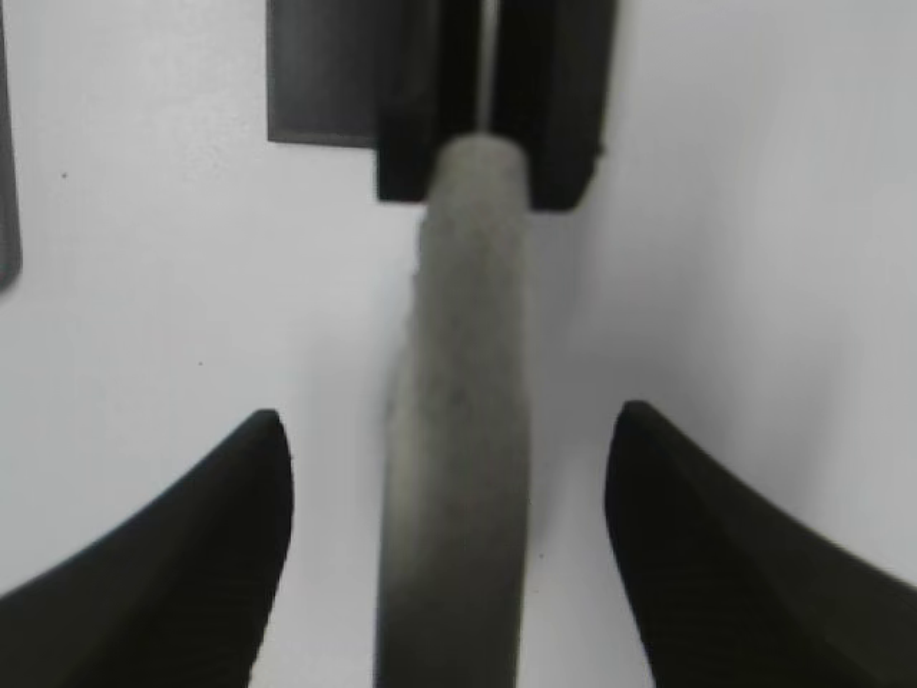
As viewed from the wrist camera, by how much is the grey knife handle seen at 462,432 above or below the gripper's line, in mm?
Offset is 38 millimetres up.
